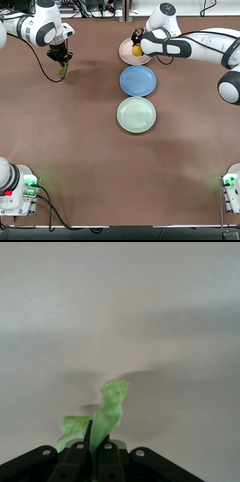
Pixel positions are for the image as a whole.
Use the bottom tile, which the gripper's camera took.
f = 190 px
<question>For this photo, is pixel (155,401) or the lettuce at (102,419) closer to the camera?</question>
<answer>The lettuce at (102,419), by the look of it.</answer>
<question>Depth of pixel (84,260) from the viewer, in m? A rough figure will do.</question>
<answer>That's 0.19 metres.</answer>
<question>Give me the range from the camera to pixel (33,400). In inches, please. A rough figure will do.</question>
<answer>That's 9 inches.</answer>
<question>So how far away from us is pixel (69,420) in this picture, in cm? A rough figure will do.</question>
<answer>Pixel (69,420) sits about 16 centimetres away.</answer>
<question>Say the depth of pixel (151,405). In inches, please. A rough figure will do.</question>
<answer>Approximately 9 inches.</answer>
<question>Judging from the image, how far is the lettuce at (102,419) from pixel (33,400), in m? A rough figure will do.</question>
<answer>They're about 0.13 metres apart.</answer>
